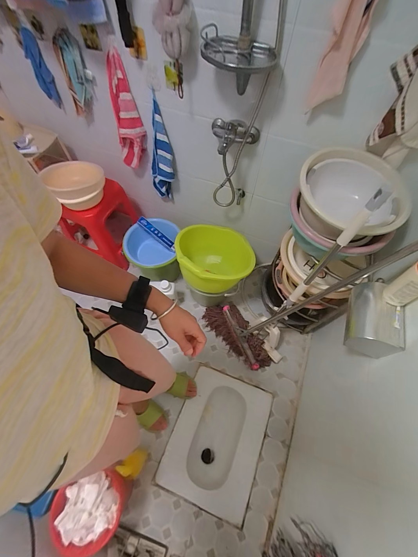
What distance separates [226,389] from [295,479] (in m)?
0.47

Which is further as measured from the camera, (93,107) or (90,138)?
(90,138)

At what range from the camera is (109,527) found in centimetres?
81.0

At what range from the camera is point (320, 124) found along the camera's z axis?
2.714ft

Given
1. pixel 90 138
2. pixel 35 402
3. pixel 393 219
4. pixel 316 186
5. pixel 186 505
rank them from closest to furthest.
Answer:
1. pixel 35 402
2. pixel 393 219
3. pixel 316 186
4. pixel 186 505
5. pixel 90 138

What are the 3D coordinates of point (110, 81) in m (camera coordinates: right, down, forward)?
(-0.381, -0.761, 0.916)

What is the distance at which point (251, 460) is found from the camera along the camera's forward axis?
44.48 inches

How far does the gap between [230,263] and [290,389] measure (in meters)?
0.74

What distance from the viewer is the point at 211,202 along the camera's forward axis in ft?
4.33

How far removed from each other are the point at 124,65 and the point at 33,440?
3.803 feet

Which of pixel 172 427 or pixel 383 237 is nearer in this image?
pixel 383 237

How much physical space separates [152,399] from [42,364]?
108.1 centimetres

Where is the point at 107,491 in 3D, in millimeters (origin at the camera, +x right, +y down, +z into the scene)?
(-369, 777, 868)

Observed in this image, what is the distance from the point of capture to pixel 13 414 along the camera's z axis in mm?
230

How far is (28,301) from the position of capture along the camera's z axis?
22.7 cm

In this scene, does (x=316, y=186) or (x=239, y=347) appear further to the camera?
(x=239, y=347)

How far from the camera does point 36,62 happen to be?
97.8cm

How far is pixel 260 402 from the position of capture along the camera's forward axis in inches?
48.71

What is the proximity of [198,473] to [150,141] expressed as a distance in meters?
1.62

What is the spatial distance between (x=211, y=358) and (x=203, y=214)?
83.2 centimetres

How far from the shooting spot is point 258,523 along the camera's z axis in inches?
39.13

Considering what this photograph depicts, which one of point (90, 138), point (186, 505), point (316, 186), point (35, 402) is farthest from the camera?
point (90, 138)

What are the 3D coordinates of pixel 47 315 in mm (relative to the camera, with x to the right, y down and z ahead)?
(-169, 39, 249)
